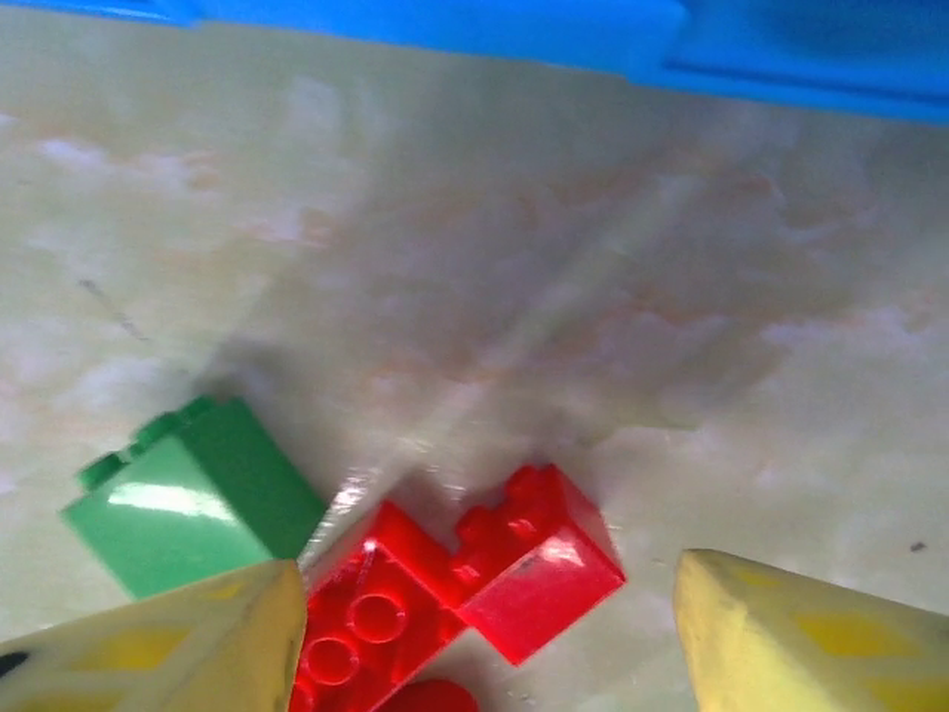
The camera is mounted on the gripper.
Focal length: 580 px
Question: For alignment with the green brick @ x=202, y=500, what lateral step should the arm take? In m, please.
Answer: Left 0.058 metres.

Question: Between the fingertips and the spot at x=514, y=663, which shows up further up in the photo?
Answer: The fingertips.

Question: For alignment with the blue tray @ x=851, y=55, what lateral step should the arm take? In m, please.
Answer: Right 0.057 metres.

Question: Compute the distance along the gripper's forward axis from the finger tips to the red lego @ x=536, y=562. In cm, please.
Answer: ~2.0 centimetres.

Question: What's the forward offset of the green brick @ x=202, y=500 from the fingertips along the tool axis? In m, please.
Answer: ~0.025 metres.

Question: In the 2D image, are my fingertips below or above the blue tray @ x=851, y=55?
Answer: Below.

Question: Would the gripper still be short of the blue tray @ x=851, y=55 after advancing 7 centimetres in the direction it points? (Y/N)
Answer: N.

